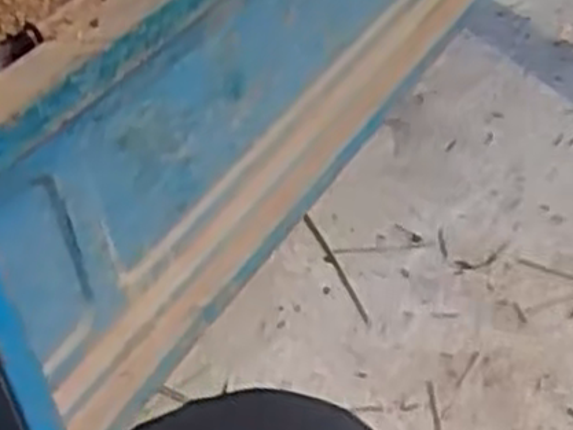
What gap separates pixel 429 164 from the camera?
1.261 metres

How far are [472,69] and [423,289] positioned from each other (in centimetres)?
44.3

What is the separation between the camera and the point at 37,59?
23.67 inches

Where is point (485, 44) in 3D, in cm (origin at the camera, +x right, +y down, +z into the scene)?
(29.4, -25.2, 148.5)

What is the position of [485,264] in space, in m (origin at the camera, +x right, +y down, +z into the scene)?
(0.224, 0.056, 1.148)

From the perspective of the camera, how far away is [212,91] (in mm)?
776

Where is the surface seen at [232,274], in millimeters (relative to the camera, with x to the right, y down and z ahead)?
(-40, 44, 781)

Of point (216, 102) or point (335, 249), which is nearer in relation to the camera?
point (216, 102)

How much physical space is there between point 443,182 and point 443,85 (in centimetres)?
22.6

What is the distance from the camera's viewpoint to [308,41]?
3.149 feet

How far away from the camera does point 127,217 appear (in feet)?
2.350

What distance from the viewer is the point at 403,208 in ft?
3.999

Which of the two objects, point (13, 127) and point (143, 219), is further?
point (143, 219)

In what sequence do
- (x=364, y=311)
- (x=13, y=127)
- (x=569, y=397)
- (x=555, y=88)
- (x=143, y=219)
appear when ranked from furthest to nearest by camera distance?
(x=555, y=88) > (x=364, y=311) > (x=569, y=397) > (x=143, y=219) > (x=13, y=127)

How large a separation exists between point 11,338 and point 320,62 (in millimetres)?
472

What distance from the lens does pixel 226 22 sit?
747 mm

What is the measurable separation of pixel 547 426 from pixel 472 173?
36.8cm

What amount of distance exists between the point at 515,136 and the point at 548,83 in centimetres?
12.7

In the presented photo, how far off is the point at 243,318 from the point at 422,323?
0.186 metres

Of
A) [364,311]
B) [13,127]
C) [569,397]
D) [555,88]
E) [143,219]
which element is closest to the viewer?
[13,127]

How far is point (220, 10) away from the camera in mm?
719

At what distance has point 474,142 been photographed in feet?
4.201

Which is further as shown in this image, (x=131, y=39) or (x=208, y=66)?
(x=208, y=66)
